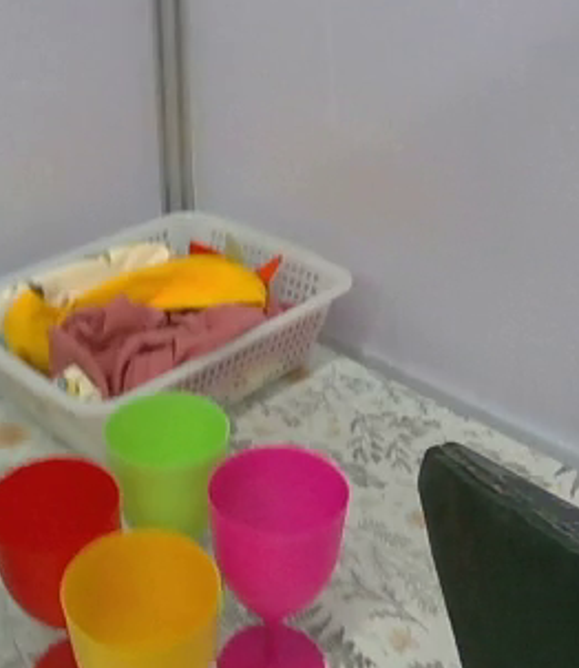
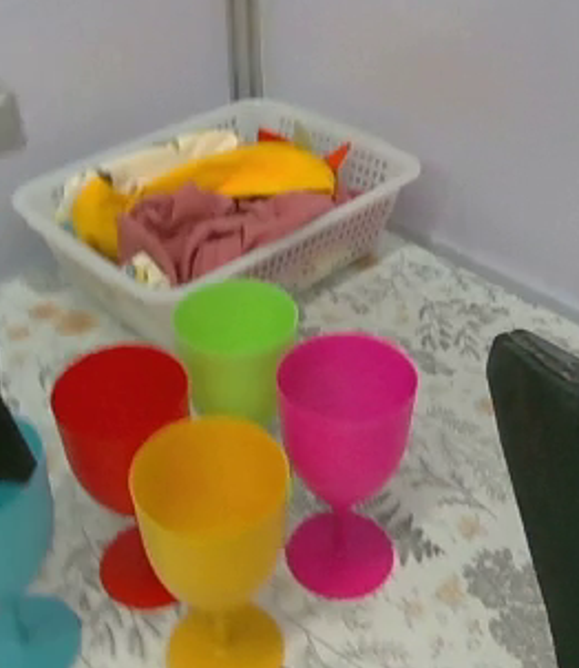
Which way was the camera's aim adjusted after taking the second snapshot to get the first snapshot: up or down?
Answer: up
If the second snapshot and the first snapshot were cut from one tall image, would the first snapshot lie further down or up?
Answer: up
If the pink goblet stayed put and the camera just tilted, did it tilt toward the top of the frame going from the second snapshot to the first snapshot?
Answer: yes
